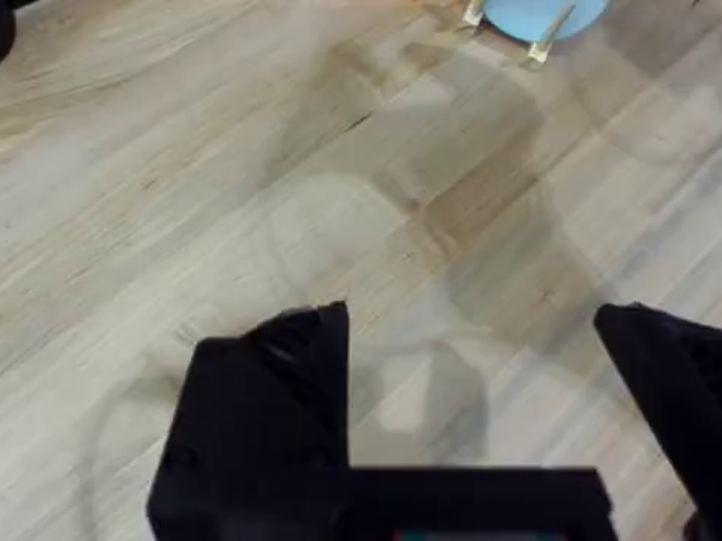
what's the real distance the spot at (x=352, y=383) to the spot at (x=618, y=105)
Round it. 36 centimeters
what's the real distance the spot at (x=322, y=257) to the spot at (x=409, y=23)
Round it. 24 centimeters
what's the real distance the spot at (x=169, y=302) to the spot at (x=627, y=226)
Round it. 39 centimeters
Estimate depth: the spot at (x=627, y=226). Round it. 48 centimeters
